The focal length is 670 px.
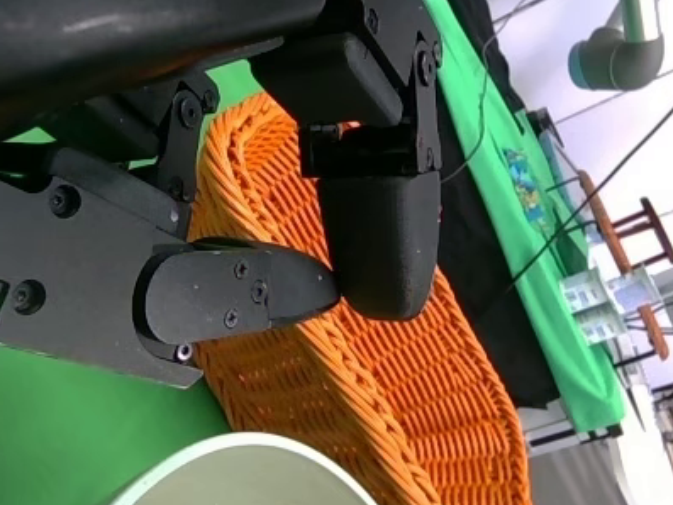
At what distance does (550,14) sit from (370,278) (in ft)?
5.668

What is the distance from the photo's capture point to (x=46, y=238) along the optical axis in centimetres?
9.9

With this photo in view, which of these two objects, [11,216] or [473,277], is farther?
[473,277]

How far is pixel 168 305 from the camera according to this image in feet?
0.393

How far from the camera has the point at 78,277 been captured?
4.15 inches

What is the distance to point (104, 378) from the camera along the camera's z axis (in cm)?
27.4

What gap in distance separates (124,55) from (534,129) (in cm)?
156.1

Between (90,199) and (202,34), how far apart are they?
0.126 ft

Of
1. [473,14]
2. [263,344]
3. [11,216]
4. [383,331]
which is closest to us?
[11,216]

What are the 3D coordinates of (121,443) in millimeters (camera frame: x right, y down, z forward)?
(-86, 75, 270)

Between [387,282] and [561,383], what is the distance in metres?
0.860

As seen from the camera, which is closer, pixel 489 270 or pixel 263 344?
pixel 263 344

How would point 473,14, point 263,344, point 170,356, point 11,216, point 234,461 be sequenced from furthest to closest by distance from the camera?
1. point 473,14
2. point 263,344
3. point 234,461
4. point 170,356
5. point 11,216

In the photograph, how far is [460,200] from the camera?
2.932 ft

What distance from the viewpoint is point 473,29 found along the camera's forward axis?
1.088m

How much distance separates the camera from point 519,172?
0.990m

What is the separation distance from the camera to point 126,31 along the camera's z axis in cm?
7.1

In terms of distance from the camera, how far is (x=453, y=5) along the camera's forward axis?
1.051 metres

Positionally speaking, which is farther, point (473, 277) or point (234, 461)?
point (473, 277)

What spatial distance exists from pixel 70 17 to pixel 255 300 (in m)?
0.077

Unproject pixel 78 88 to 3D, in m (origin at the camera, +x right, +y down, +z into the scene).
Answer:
(-0.028, -0.018, 0.071)

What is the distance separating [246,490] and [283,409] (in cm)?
7.0

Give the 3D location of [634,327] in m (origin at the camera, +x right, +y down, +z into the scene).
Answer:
(0.451, 0.114, 1.010)
